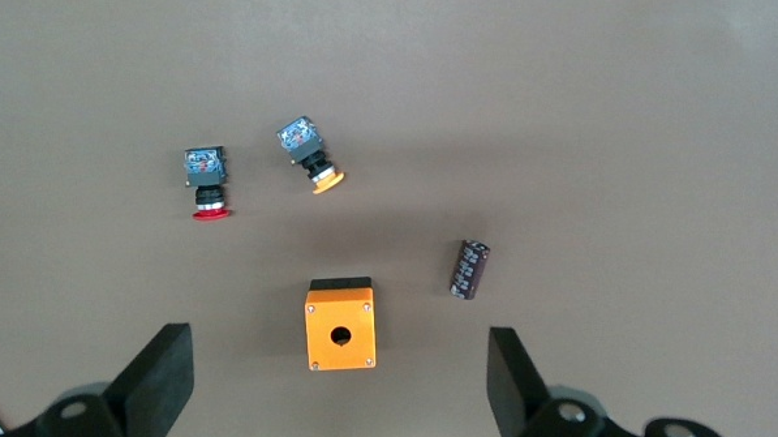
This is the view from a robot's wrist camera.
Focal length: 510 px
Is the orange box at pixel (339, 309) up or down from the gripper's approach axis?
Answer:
Down.
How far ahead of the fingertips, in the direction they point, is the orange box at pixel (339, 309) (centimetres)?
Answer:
35.1 centimetres.
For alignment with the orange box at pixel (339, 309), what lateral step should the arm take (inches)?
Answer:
Left by 1.1 inches.
